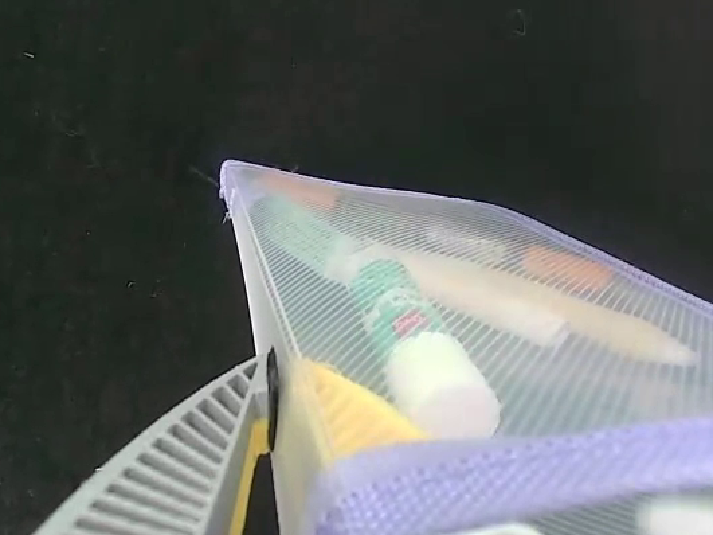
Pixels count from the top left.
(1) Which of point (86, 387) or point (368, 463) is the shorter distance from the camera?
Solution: Should be point (368, 463).
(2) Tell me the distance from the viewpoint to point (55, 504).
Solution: 27.8 cm from the camera.
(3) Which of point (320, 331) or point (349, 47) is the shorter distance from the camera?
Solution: Point (320, 331) is nearer the lens.
